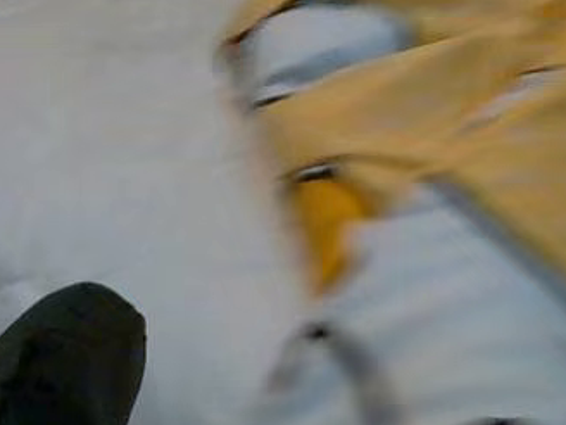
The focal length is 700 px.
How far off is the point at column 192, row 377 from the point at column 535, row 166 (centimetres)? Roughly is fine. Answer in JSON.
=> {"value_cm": 19}
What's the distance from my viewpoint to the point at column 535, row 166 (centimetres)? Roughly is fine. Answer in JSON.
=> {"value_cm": 27}
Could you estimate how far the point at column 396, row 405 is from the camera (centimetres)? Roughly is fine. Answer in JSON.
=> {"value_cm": 22}
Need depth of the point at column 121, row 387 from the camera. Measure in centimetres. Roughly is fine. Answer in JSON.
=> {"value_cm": 9}
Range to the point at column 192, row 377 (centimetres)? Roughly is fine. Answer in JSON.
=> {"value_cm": 34}
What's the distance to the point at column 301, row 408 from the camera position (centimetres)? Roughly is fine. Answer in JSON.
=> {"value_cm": 24}
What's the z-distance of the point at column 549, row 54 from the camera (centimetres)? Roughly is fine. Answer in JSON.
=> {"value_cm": 37}
